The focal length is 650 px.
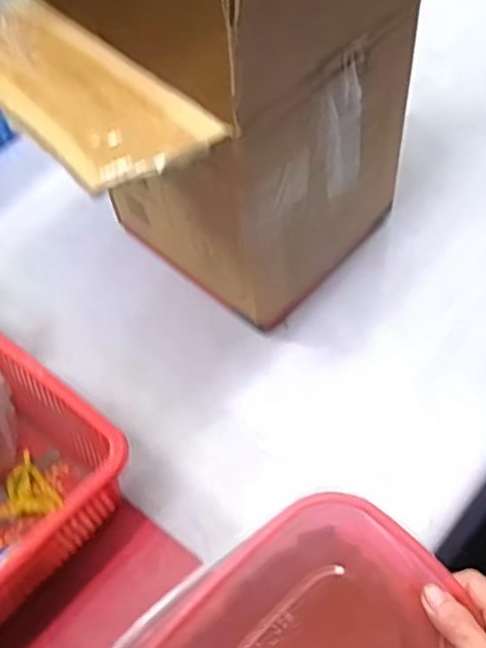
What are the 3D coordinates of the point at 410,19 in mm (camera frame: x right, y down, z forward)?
(142, -248, 570)

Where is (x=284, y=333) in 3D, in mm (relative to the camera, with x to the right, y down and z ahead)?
(46, 12, 711)

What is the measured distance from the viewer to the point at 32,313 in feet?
2.46

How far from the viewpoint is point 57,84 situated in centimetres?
47.4

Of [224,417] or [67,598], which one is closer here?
[67,598]

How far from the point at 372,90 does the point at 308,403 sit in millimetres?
292

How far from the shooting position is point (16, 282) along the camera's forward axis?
78.0cm

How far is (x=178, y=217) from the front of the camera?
0.65 metres

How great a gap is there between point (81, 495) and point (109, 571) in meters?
0.12

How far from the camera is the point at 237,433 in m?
0.65

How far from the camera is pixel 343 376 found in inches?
26.54

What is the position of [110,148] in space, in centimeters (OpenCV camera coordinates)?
(-7.9, -10.6, 44.7)

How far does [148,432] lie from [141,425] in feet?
0.04

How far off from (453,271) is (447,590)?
0.44 m

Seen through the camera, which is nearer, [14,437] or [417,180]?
[14,437]

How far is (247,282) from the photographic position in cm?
63.3

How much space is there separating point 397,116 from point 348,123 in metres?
0.09

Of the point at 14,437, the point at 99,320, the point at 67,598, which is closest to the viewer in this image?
the point at 67,598

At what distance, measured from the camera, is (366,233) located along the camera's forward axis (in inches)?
29.40

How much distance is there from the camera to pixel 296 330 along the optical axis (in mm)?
710

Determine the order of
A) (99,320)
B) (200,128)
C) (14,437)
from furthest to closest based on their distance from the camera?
(99,320) → (14,437) → (200,128)

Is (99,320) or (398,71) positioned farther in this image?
(99,320)

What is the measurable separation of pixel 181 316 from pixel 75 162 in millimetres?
319
